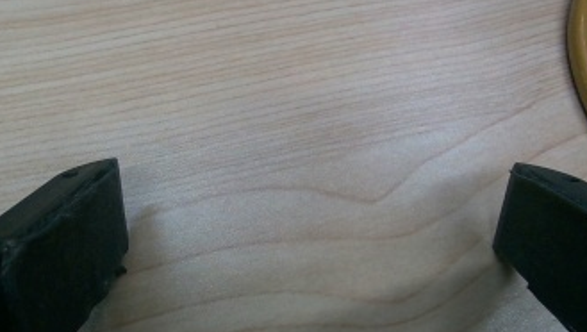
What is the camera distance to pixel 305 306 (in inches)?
4.89

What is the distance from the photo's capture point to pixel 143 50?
151 millimetres

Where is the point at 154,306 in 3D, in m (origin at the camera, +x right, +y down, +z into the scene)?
(-0.044, 0.044, 0.120)

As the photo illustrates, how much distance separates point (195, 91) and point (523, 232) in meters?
0.12

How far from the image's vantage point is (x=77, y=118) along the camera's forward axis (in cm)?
13.8

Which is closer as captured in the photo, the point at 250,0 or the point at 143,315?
the point at 143,315

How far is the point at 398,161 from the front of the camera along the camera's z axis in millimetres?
145

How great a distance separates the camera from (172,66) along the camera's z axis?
150 mm

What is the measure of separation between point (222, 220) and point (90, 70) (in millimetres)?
79

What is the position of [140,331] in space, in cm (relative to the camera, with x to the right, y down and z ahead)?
(-4.7, 5.1, 11.7)

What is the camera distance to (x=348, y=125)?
148 millimetres

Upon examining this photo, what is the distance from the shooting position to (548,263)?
0.09 m

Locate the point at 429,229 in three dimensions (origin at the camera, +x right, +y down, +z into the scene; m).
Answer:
(0.047, 0.022, 0.137)

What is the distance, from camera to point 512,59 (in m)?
0.17

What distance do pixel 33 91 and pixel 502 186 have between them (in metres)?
0.18

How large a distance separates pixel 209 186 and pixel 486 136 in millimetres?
106

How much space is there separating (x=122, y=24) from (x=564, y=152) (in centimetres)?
18.2

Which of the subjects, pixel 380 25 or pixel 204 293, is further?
pixel 380 25

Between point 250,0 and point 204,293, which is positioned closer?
point 204,293

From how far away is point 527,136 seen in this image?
6.04 inches

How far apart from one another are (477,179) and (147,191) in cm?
11.9
